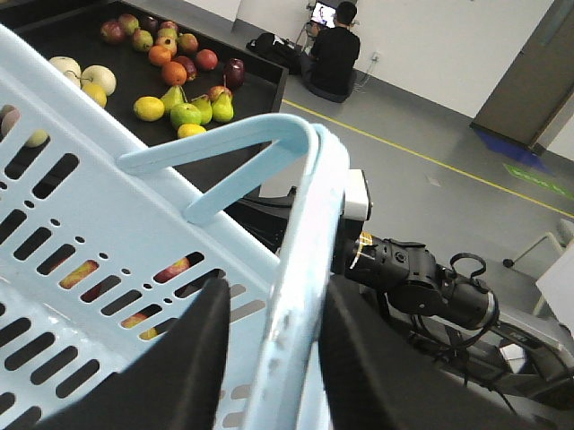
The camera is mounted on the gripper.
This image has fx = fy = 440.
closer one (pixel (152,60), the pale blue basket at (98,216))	The pale blue basket at (98,216)
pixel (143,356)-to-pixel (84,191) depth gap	15.8 centimetres
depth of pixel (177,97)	122.0 centimetres
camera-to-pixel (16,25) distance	132.0 centimetres
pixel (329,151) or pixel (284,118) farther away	Pixel (284,118)
